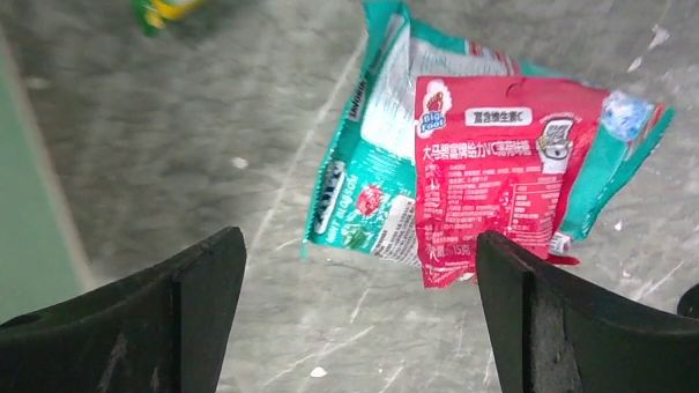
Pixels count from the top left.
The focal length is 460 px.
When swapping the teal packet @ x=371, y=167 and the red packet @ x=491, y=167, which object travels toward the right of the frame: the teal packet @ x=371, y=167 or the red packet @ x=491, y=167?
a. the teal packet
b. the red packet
a. the teal packet
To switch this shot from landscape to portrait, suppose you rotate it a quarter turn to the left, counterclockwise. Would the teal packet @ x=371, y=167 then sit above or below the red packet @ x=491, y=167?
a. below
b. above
a. below
